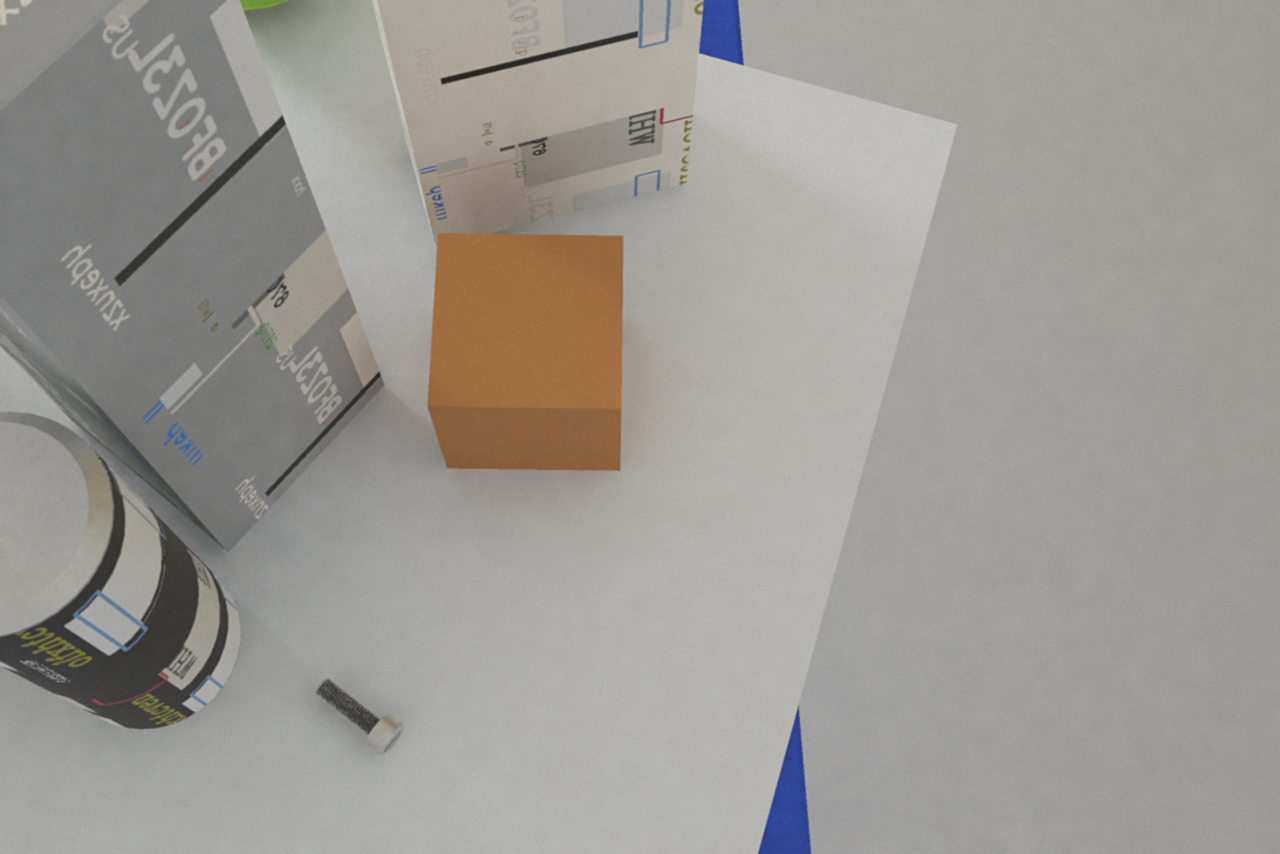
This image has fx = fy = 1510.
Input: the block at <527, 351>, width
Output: 5.5 cm.
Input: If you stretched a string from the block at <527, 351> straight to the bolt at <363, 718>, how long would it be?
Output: 11.9 cm.
